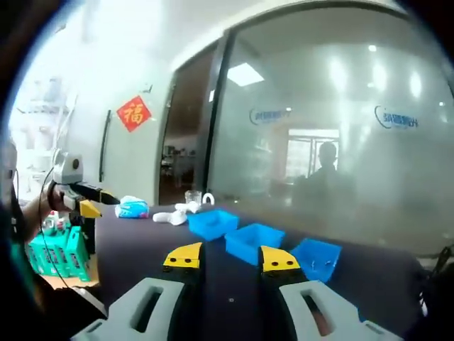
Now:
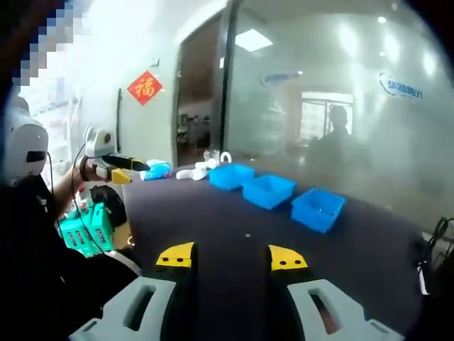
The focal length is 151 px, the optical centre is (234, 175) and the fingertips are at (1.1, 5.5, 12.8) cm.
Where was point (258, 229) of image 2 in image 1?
[243, 291]
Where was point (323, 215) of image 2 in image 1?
[319, 269]
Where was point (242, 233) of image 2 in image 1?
[225, 297]
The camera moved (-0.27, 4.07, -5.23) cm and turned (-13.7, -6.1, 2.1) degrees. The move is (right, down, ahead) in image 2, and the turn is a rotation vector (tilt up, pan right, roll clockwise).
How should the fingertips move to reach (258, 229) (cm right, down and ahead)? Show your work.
In image 1: (243, 291)
Lens distortion: too large to triangulate
Depth by eye ≈ 32.8 cm
Right of the camera ≈ 5.4 cm
Down from the camera ≈ 12.5 cm
Offset = (right, down, depth) - fingertips = (5.4, 12.5, 32.8) - (1.1, 5.5, 12.8) = (4.3, 7.0, 20.0) cm
Would the fingertips close on that exact spot? no
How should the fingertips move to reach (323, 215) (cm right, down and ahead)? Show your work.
In image 1: (319, 269)
Lens distortion: too large to triangulate
Depth by eye ≈ 30.1 cm
Right of the camera ≈ 20.9 cm
Down from the camera ≈ 9.5 cm
Offset = (right, down, depth) - fingertips = (20.9, 9.5, 30.1) - (1.1, 5.5, 12.8) = (19.8, 4.0, 17.3) cm
Would the fingertips close on that exact spot? no
